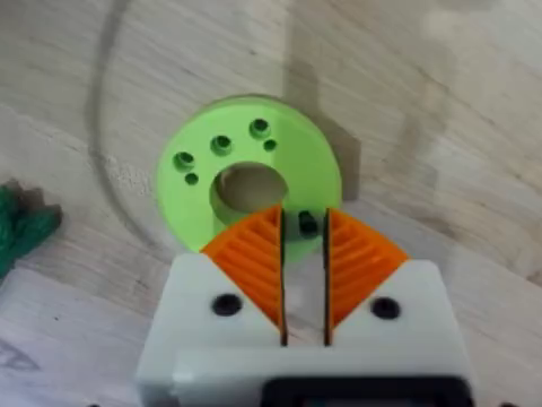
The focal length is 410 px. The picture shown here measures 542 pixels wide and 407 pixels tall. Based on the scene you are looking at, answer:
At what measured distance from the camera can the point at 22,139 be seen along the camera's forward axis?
0.211 meters

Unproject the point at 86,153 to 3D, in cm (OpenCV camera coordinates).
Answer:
(-9.3, -2.5, 21.3)

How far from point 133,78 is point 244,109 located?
0.053 metres

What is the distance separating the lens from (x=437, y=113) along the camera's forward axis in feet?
0.645

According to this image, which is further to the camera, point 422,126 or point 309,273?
point 309,273

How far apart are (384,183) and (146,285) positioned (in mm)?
150

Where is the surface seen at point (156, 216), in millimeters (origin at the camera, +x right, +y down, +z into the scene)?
(-62, 7, 228)

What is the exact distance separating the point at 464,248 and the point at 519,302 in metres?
0.058

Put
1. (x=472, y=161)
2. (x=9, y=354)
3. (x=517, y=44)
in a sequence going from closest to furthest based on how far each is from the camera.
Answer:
(x=517, y=44) → (x=472, y=161) → (x=9, y=354)

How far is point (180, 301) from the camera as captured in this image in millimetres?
123

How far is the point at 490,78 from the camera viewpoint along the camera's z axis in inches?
7.41

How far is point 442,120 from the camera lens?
0.650 feet

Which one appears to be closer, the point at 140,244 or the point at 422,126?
the point at 422,126

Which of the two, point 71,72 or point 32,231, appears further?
point 32,231

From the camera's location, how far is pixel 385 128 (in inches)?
7.92

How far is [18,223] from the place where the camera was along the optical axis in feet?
0.709

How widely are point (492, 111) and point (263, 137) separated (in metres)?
0.113

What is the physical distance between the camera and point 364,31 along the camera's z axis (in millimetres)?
181

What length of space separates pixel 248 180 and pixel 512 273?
0.164 m

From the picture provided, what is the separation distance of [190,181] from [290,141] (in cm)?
5.5

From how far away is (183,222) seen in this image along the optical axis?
21.6cm

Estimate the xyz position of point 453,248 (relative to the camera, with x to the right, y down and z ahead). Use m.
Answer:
(0.104, 0.026, 0.231)

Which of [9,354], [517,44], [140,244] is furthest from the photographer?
[9,354]
